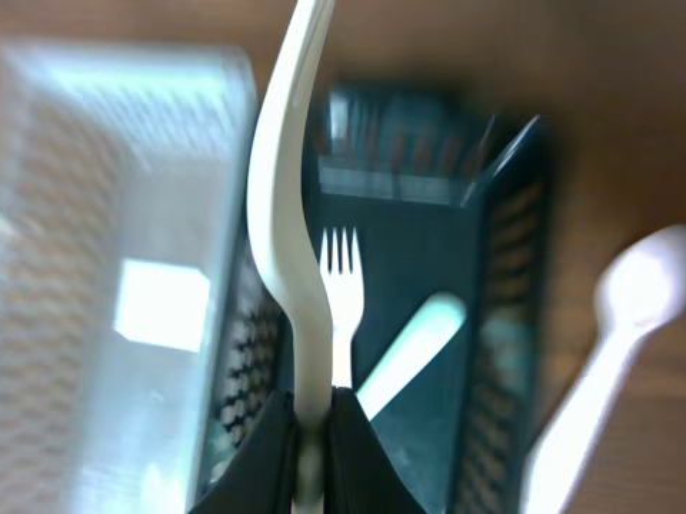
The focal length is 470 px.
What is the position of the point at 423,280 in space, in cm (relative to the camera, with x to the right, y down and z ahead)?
(4.4, 1.3, 26.3)

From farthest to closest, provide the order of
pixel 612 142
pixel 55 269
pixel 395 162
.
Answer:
pixel 55 269
pixel 612 142
pixel 395 162

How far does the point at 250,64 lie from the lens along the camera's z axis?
11.50 inches

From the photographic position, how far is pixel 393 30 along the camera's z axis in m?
0.28

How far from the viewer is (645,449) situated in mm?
249

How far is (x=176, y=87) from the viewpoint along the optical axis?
20.3cm

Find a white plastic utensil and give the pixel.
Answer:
(295,187)

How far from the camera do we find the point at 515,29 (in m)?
0.28

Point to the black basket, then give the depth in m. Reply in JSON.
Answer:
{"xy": [512, 243], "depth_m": 0.249}

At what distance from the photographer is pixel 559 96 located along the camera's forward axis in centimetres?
27.0

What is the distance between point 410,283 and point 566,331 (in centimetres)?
8.6

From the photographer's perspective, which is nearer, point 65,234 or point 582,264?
point 582,264

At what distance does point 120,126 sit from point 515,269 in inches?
9.35

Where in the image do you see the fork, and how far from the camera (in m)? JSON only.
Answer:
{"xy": [340, 287], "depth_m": 0.266}

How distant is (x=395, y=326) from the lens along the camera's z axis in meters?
0.26

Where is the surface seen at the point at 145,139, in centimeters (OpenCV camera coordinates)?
(-12.3, -7.3, 27.7)

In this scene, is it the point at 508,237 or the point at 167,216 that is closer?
the point at 508,237

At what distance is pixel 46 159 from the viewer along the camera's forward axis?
0.983ft

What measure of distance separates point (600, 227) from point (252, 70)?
225 mm

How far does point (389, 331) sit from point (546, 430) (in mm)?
97
